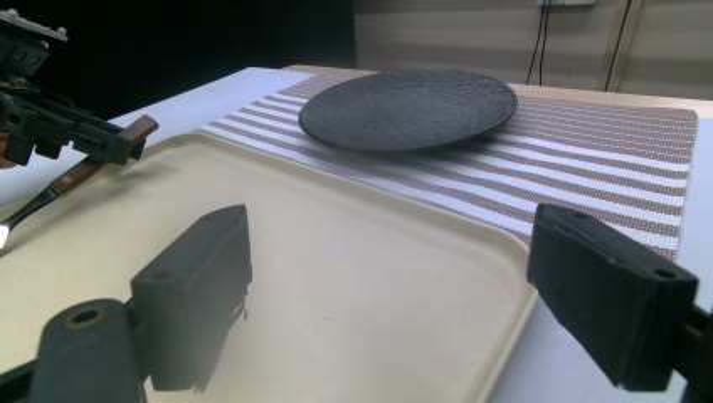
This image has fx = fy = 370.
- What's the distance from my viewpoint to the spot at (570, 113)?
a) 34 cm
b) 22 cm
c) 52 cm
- a
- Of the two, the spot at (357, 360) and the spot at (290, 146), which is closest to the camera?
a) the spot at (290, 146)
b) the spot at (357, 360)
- b
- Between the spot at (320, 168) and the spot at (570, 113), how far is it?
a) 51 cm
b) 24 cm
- b
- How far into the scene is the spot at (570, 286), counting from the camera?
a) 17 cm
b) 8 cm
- b
